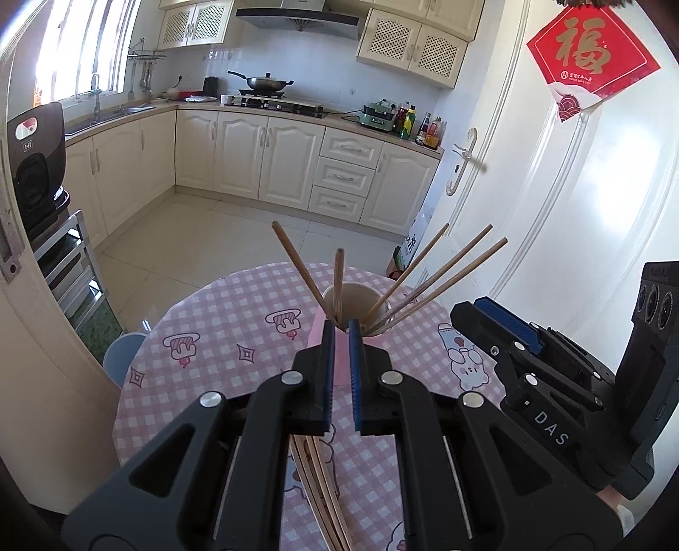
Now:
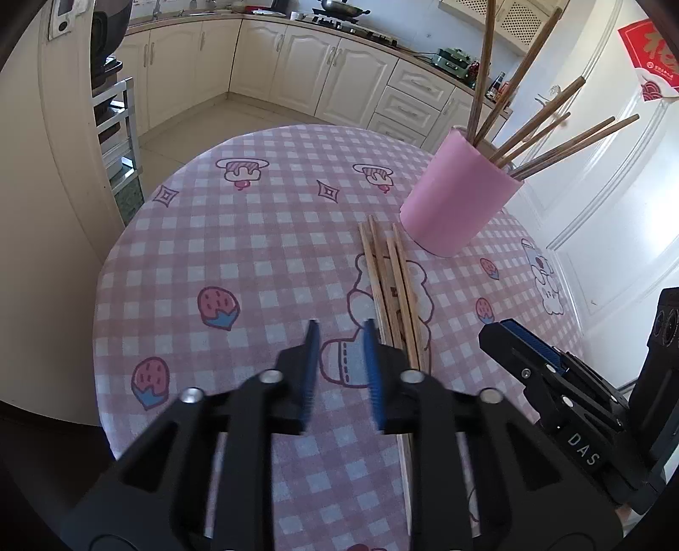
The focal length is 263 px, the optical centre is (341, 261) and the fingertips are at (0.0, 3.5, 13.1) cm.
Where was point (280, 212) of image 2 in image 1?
[214, 382]
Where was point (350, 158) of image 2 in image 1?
[263, 309]
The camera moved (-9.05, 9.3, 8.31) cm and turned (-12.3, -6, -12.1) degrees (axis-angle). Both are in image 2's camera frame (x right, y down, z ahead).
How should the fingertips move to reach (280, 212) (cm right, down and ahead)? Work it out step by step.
Same point in image 1: (214, 382)
Lens distortion: too large to triangulate
Depth: about 21.3 cm
Right of the camera: about -5.1 cm
Down from the camera: about -4.1 cm
From the fingertips = (right, down, depth) - fingertips = (-5.1, -4.1, 21.3) - (0.0, 3.5, 13.1) = (-5.1, -7.6, 8.2) cm
Would the fingertips close on that exact spot? no
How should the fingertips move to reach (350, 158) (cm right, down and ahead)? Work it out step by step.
Same point in image 1: (263, 309)
Lens distortion: too large to triangulate
Depth: about 30.1 cm
Right of the camera: about 1.1 cm
Down from the camera: about -12.5 cm
From the fingertips = (right, down, depth) - fingertips = (1.1, -12.5, 30.1) - (0.0, 3.5, 13.1) = (1.1, -16.0, 17.0) cm
Would the fingertips close on that exact spot? no
